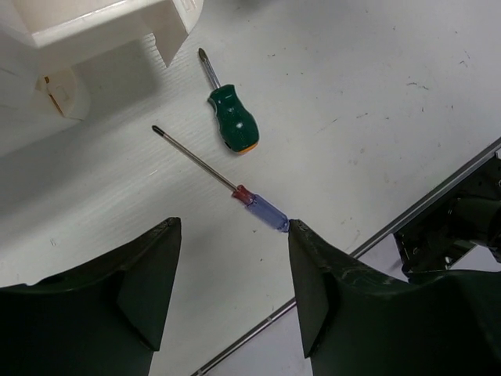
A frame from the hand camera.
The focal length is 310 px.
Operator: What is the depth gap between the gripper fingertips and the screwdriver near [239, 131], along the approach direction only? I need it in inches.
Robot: 5.2
